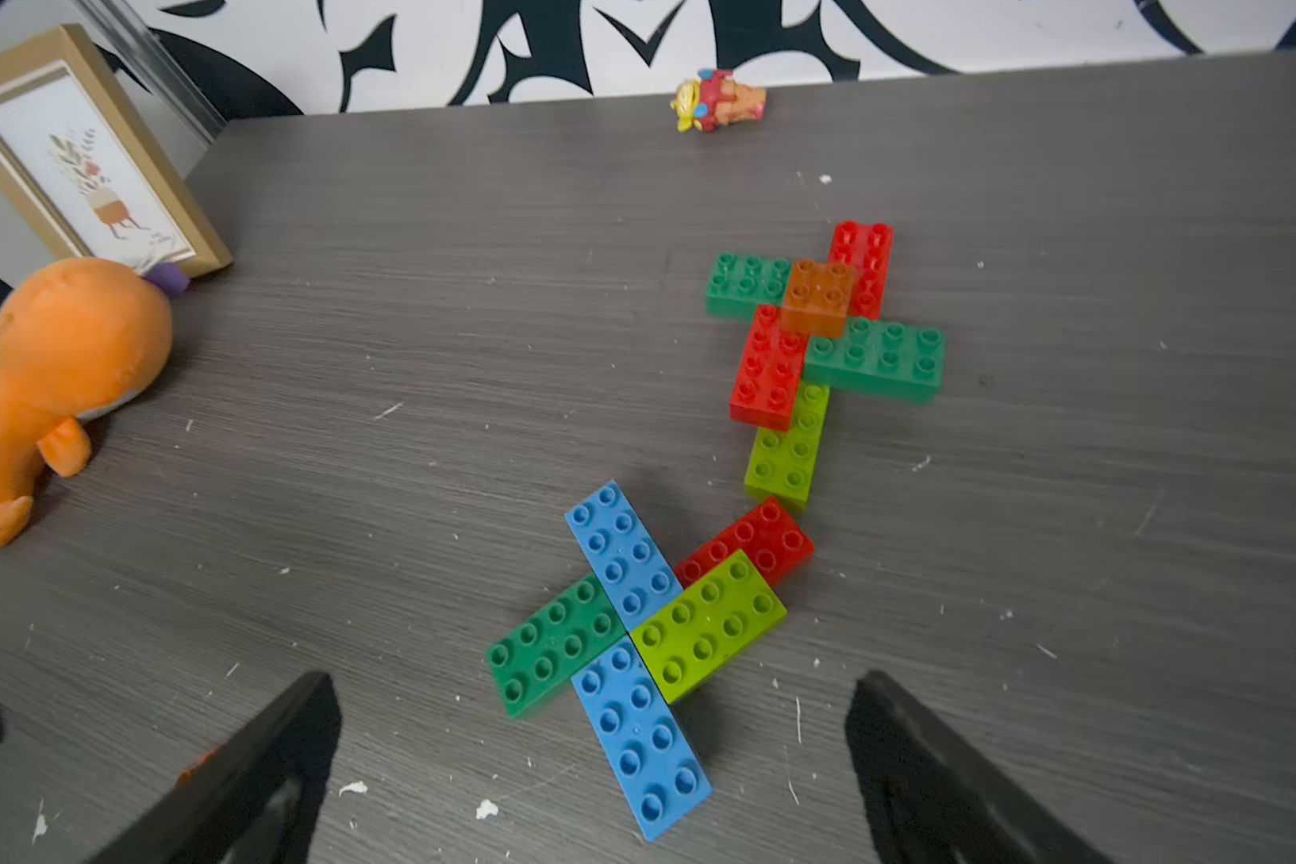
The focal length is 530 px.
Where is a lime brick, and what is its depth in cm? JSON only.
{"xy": [728, 608], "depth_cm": 23.6}
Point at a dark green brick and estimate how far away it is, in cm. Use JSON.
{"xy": [886, 356], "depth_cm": 27.5}
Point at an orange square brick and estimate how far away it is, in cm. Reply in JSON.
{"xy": [817, 297], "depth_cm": 28.1}
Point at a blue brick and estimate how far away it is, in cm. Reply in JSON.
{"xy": [654, 762], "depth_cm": 21.9}
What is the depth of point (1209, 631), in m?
0.22
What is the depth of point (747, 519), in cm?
27.2
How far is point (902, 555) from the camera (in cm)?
26.4
